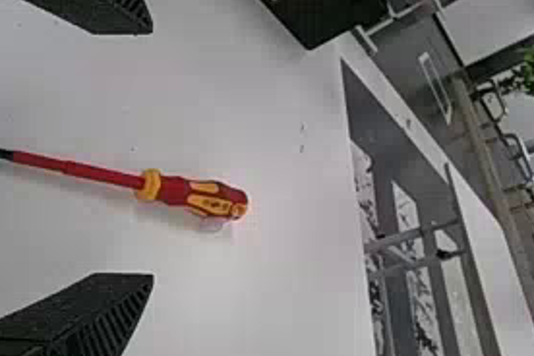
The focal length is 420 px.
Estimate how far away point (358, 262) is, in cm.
57.3
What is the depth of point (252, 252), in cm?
40.4
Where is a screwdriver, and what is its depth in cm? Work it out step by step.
Position in the image: (209, 198)
Edges: (16, 151), (245, 208)
Size in pixels = √((245 − 16)² + (208 − 151)²) = 236 px
Real size ≈ 17.7 cm
Distance from the camera = focal length × real size ÷ size in pixels = 420 × 17.7 ÷ 236 = 31.5 cm
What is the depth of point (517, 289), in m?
1.449
